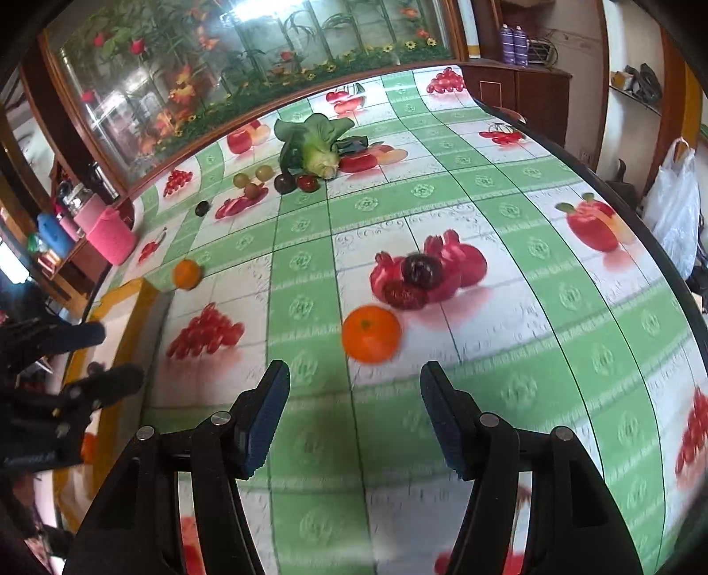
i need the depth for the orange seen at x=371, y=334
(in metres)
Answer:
0.146 metres
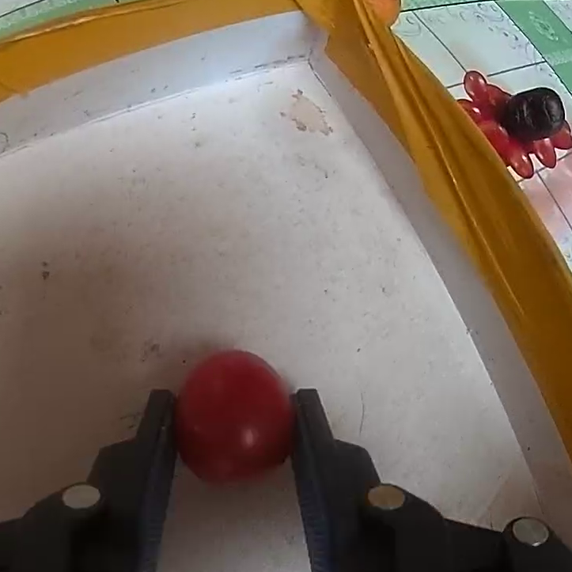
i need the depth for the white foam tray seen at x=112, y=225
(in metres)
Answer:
0.142 metres
